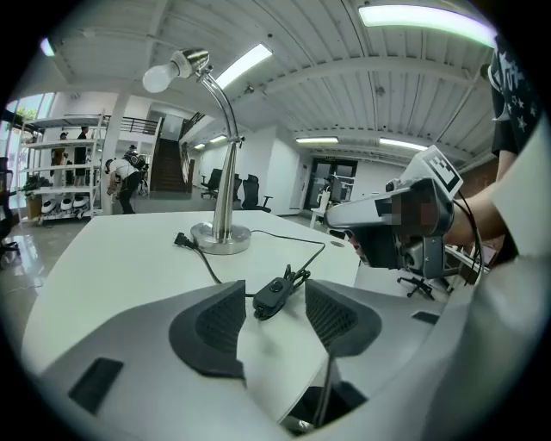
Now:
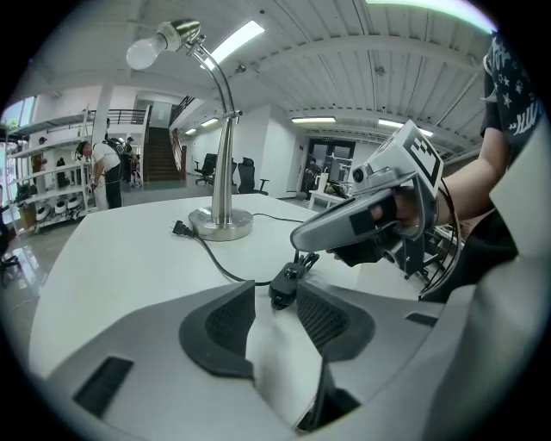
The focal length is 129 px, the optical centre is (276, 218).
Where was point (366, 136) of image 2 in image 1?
[368, 155]
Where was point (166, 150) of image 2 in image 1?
[175, 162]
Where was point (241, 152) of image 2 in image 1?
[247, 169]
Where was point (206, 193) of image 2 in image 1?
[209, 207]
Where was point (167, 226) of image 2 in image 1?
[169, 237]
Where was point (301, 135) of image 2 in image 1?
[305, 154]
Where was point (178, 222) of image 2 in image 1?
[180, 234]
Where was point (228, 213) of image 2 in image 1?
[228, 228]
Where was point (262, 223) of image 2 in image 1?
[259, 240]
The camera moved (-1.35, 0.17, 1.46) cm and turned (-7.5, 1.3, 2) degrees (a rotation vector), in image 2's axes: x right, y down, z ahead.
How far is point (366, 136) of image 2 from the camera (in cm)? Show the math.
Match in image 1: (368, 155)
Lens distortion: too large to triangulate
Depth by eye: about 320.1 cm
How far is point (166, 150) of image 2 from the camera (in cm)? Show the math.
Match in image 1: (175, 162)
Lens distortion: too large to triangulate
Depth by eye: about 333.9 cm
